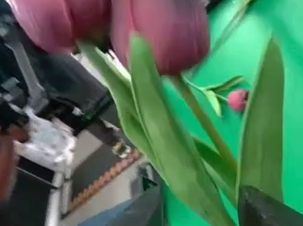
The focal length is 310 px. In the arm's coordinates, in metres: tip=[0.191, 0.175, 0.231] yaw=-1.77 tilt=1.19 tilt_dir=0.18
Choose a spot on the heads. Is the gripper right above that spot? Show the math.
Heads: pixel (157, 20)
Where the gripper would land: (204, 199)
Offset right in the picture ≈ 0.021 m (as if seen from straight overhead; perspective puts the point's pixel left of the landing spot)
Offset up in the picture ≈ 0.038 m
Picture right, in the arm's axes = (cos(yaw), sin(yaw)) = (cos(-1.77), sin(-1.77)) = (-0.198, -0.980)
Picture up, in the arm's axes = (-sin(yaw), cos(yaw)) = (0.980, -0.198)
Move = offset right · picture right + offset up · picture up = 0.021 · (-0.198, -0.980) + 0.038 · (0.980, -0.198) = (0.033, -0.028) m
Goal = tip + move = (0.191, 0.175) + (0.033, -0.028) = (0.224, 0.147) m
Distance to move = √(0.033² + (-0.028)²) = 0.043 m
Lined up (within 0.02 m)? 0.043 ≥ 0.02, so no
